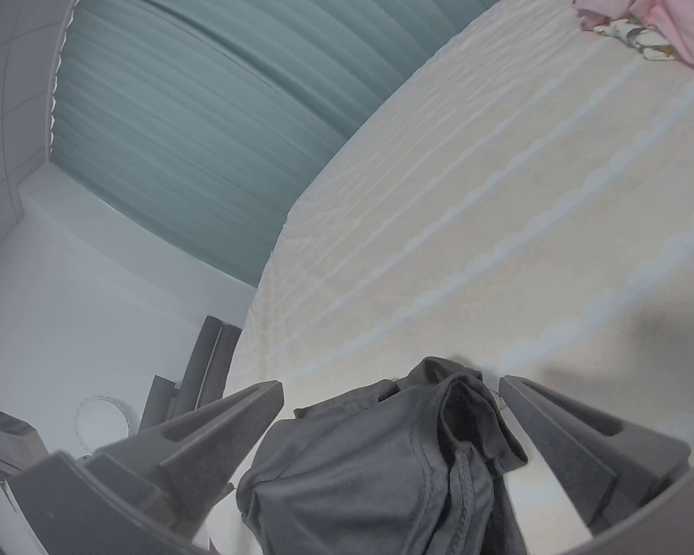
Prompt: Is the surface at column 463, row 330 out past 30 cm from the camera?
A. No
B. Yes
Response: A

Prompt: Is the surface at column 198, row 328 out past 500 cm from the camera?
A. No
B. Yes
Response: A

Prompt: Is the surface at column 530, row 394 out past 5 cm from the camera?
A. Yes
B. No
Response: A

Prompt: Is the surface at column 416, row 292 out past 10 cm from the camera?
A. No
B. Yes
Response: B

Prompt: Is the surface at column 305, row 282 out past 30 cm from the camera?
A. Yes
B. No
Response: A

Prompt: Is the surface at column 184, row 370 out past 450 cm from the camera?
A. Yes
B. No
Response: B

